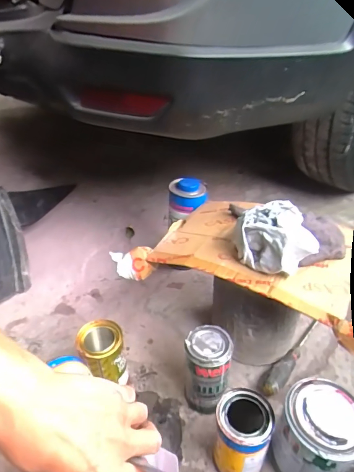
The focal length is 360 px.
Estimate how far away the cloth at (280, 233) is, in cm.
57.8
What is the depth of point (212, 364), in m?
0.551
